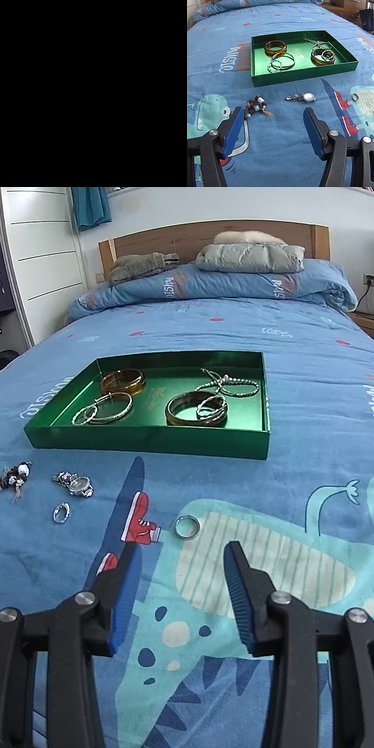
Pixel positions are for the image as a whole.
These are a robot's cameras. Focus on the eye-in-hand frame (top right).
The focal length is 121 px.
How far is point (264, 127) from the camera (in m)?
0.221
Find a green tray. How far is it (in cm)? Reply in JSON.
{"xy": [301, 77], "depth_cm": 28.7}
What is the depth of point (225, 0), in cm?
108.1
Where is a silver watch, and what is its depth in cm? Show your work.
Location: (301, 97)
Edge pixels: (285, 97), (315, 97)
Apparent span = 315 - 285 = 30 px
Physical span ≈ 6.5 cm
Depth = focal length · physical span / apparent span = 121 · 6.5 / 30 = 26.2 cm
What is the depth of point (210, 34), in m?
0.623
